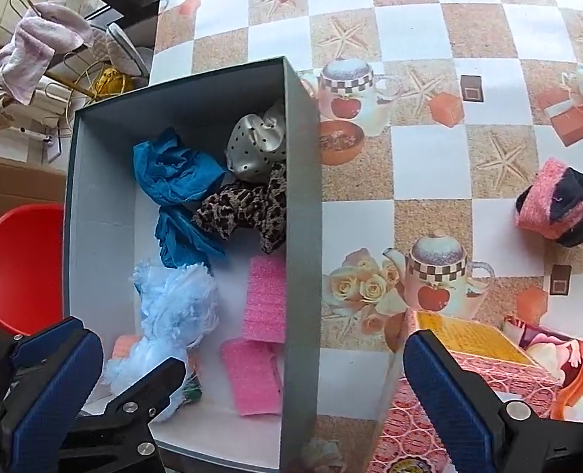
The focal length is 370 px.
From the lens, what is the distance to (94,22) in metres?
0.828

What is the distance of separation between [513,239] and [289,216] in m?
0.188

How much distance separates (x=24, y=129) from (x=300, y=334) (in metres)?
1.388

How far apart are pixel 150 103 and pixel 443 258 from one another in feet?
0.904

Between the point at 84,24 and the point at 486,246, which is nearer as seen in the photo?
the point at 486,246

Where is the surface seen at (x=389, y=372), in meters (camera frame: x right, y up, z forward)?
(0.084, -0.114, 0.286)

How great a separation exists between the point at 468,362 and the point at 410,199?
0.170 meters

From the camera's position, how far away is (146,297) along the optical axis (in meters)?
0.281

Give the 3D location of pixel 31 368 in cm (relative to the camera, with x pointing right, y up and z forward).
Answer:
(-15.8, -8.4, 17.4)

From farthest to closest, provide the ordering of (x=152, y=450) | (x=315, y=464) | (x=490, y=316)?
(x=315, y=464), (x=490, y=316), (x=152, y=450)

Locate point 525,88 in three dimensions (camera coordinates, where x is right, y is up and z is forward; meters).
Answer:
(0.211, 0.126, 0.257)

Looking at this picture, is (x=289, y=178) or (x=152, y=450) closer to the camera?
(x=152, y=450)

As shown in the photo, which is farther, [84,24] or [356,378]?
[84,24]

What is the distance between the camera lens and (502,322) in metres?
0.260

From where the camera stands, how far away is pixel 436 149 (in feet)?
0.931

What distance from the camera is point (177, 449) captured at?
23.5cm

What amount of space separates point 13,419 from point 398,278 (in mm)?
276

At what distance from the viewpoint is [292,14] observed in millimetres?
325

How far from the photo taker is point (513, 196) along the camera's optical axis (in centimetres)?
26.2

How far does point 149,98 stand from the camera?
10.62 inches

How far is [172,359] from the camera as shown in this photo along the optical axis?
7.09 inches

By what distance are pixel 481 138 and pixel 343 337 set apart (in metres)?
0.205

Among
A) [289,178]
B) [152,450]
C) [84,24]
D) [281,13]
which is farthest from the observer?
[84,24]
